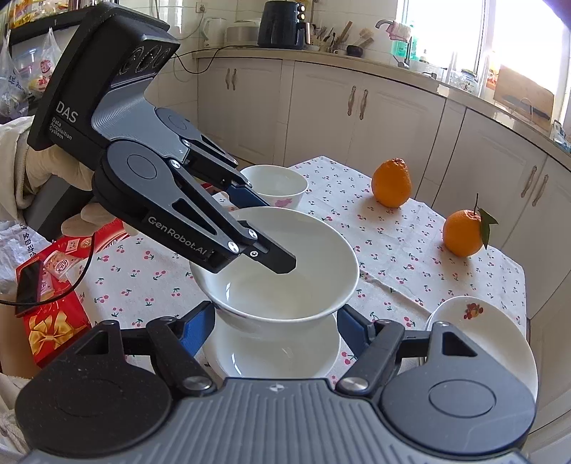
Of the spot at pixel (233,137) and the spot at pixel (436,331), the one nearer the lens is the spot at pixel (436,331).
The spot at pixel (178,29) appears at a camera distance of 1.225 m.
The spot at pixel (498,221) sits 0.800 m from the camera.
